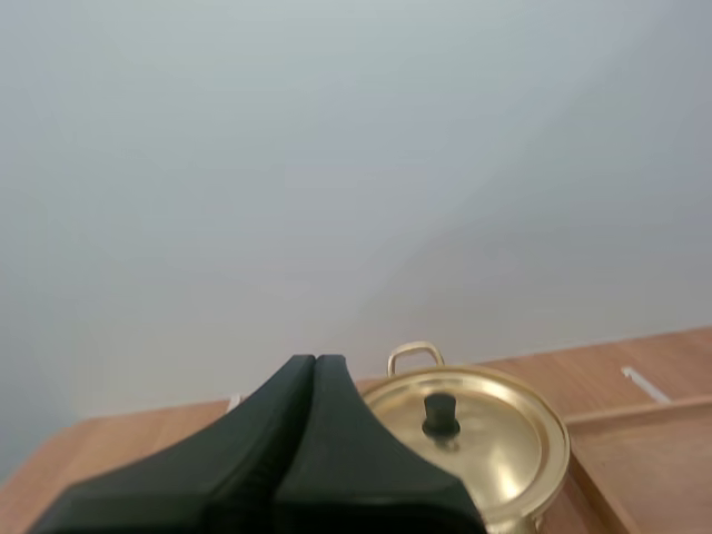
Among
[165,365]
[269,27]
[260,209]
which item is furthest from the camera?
[165,365]

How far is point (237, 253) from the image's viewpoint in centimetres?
47.4

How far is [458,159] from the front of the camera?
1.498 feet

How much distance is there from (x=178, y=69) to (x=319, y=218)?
197mm

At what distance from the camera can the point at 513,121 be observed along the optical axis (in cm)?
44.8

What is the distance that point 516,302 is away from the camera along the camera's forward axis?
1.684 ft

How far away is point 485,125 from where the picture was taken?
0.447 m

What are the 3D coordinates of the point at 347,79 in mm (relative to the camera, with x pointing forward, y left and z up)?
(423, 16, 183)

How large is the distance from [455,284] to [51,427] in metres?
0.526

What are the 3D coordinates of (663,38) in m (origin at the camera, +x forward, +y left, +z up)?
(0.431, -0.301, 0.229)

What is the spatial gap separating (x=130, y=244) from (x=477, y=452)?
15.74 inches

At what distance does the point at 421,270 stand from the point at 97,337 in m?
0.381

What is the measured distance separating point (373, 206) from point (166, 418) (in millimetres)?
347

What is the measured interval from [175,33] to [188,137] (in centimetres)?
9.3

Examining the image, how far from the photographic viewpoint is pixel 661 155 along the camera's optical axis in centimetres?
46.8

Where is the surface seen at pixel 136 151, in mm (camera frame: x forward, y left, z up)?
(432, 229, 115)

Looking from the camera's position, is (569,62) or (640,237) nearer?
(569,62)

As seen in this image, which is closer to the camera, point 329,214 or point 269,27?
point 269,27

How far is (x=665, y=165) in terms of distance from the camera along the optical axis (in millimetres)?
472

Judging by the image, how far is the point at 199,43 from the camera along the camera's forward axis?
0.403 metres

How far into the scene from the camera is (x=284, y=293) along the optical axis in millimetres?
492

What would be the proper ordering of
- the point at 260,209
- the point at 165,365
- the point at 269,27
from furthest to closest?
the point at 165,365
the point at 260,209
the point at 269,27

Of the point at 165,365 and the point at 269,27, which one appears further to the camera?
the point at 165,365
